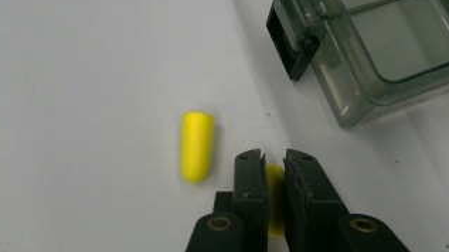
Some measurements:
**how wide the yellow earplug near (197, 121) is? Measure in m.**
Looks like 0.010 metres.

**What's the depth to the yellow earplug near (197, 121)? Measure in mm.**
Around 109 millimetres.

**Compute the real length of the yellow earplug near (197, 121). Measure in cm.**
2.5 centimetres, roughly.

